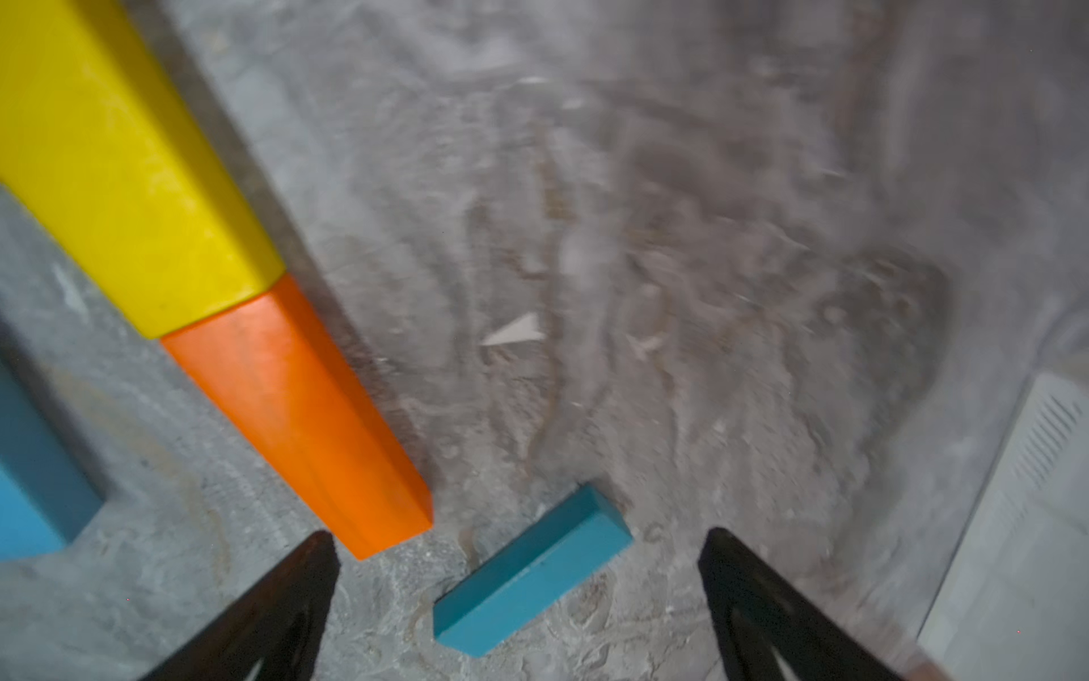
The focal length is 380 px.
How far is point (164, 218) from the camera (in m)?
0.07
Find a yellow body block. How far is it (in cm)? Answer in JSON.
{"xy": [111, 166], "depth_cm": 7.0}
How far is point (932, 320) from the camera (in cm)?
16.6
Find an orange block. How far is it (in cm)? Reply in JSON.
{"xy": [258, 356], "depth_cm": 9.2}
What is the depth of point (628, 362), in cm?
13.7
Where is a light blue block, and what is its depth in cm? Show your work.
Pixel: (580, 533)
Edges: (443, 644), (614, 508)
Apparent span = √((614 - 443)² + (644 - 508)²) = 218 px
Actual span ≈ 9.1 cm
Distance = focal length · actual span / apparent span = 380 · 9.1 / 218 = 15.9 cm
